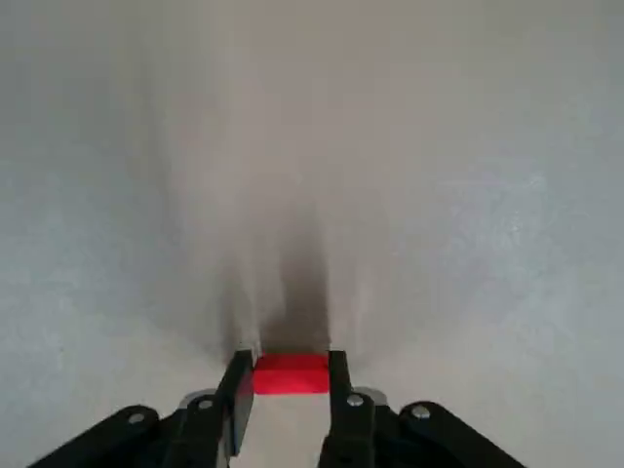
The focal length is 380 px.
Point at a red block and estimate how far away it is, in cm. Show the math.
Pixel: (291, 374)
Edge pixels: (291, 353), (291, 395)
Span in the image = 395 - 353 = 42 px
True span: about 1.7 cm
Distance from the camera = focal length * true span / span in the image = 380 * 1.7 / 42 = 15.4 cm
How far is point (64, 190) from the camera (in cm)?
15.4
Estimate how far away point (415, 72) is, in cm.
14.2
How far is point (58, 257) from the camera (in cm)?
16.0
